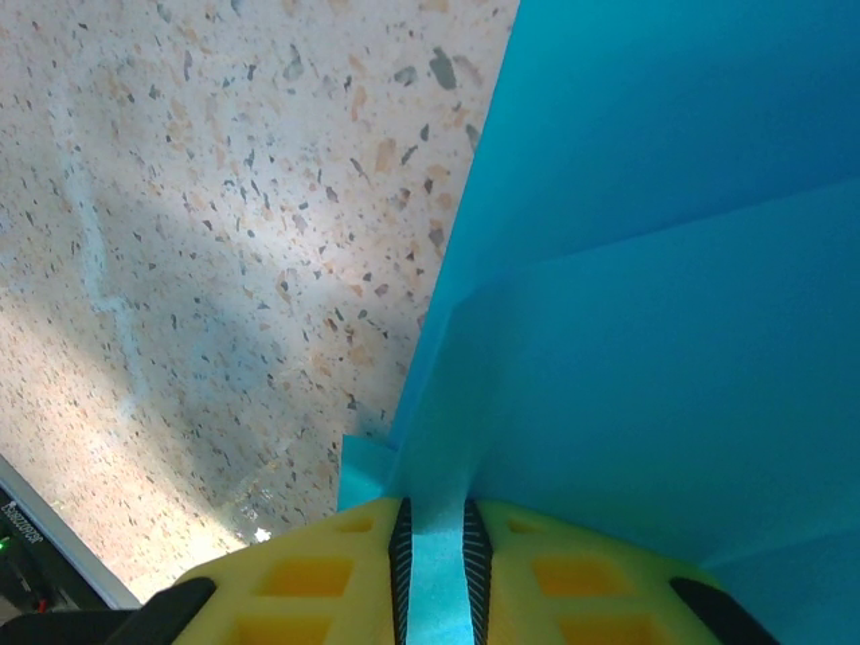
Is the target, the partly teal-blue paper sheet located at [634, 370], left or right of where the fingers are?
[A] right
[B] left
A
